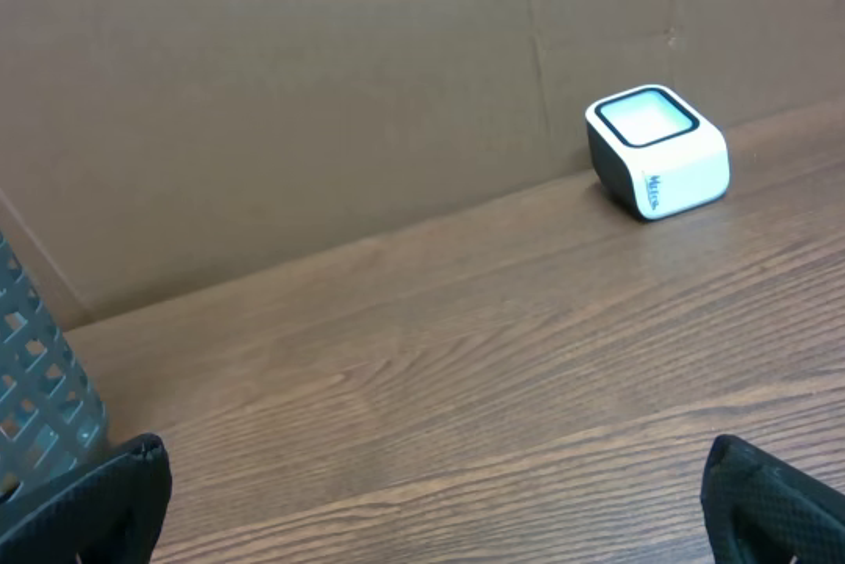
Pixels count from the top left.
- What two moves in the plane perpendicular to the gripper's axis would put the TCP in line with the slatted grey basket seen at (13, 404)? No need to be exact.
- The in-plane displacement from the gripper axis to the slatted grey basket seen at (13, 404) amounts to 24 centimeters to the left and 12 centimeters down.
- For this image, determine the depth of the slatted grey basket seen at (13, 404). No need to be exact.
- 30 centimeters, roughly.
